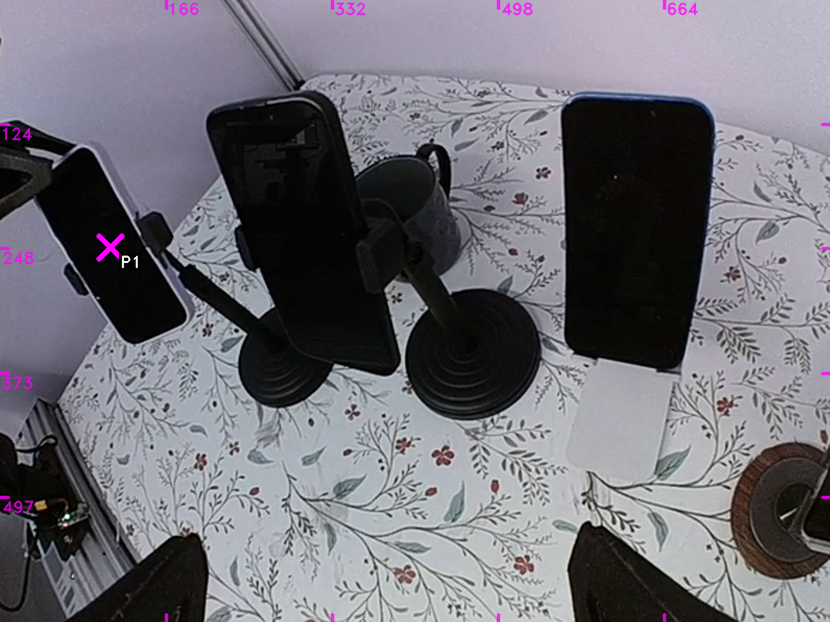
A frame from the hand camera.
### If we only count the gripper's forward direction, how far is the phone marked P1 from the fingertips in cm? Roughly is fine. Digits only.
22

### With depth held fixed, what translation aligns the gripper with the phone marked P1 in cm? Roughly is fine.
18 to the left, 1 up

